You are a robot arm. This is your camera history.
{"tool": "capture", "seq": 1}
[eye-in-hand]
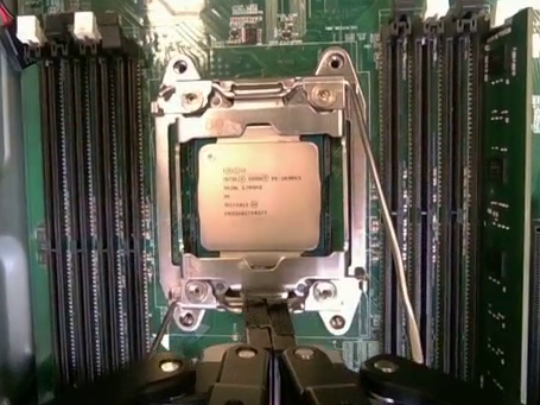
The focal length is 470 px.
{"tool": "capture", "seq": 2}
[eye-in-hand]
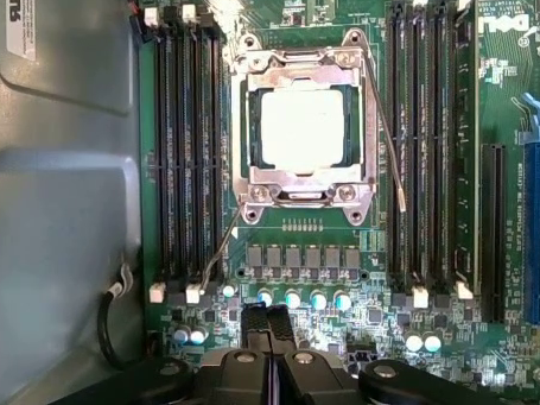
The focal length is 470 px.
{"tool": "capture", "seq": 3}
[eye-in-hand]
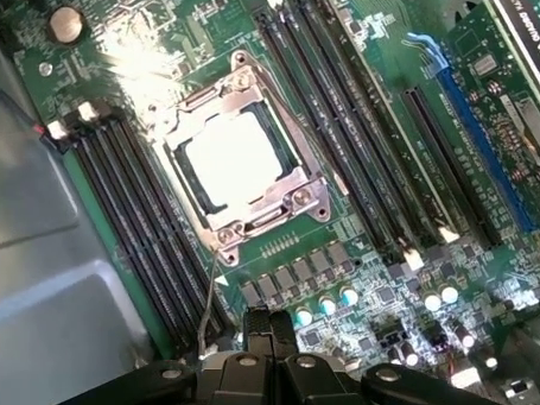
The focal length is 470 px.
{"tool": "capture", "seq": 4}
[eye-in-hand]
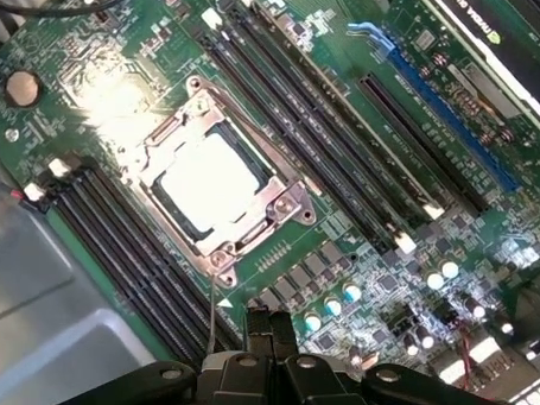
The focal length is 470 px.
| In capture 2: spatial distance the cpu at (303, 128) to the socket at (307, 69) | 3.1 centimetres |
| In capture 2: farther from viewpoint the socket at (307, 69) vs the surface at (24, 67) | the socket at (307, 69) |
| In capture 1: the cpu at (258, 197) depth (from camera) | 16.5 centimetres |
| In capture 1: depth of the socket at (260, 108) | 16.4 centimetres |
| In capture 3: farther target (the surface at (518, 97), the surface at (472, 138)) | the surface at (472, 138) |
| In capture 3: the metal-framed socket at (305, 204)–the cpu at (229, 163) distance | 4.6 centimetres |
